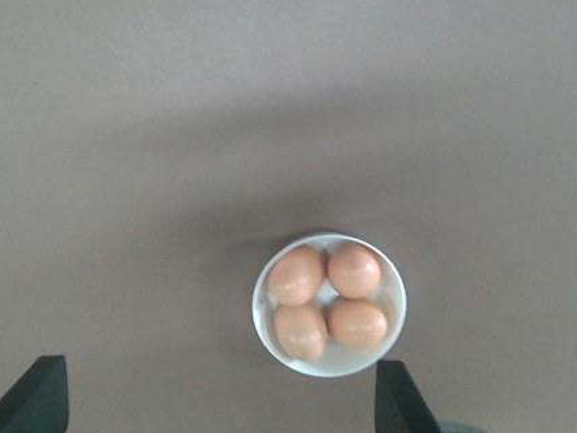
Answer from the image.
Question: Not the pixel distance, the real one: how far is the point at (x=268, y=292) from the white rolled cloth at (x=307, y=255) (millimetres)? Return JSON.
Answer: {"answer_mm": null}

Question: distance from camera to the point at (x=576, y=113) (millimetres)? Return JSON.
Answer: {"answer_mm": 425}

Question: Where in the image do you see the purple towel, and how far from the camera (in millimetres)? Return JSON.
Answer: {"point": null, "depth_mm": null}

